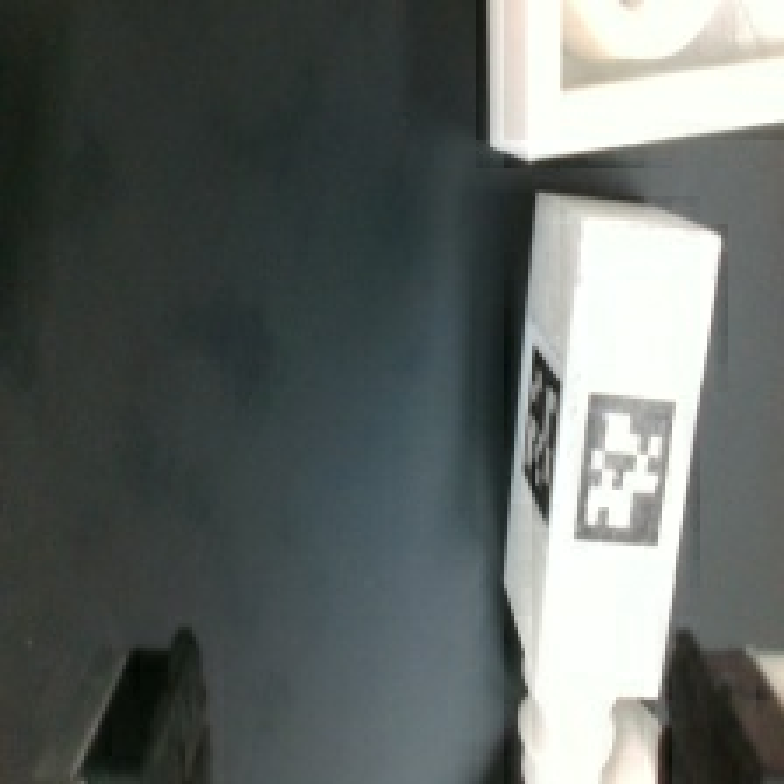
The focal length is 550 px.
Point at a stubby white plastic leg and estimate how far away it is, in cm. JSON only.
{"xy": [617, 295], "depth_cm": 11.8}
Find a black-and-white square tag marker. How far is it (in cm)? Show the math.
Position in the image: (628, 439)
Edges: (582, 466), (666, 474)
Apparent size = sqrt((666 - 582)^2 + (474 - 466)^2) = 84 px
Real size ≈ 1.9 cm
Depth = focal length * real size / apparent size = 550 * 1.9 / 84 = 12.4 cm
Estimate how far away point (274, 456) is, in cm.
14.9
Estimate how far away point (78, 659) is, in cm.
15.3
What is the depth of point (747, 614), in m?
0.17
